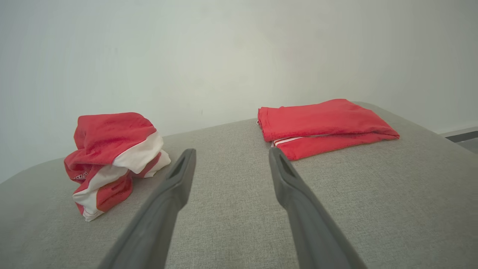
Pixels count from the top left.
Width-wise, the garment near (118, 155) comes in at 0.151 m.
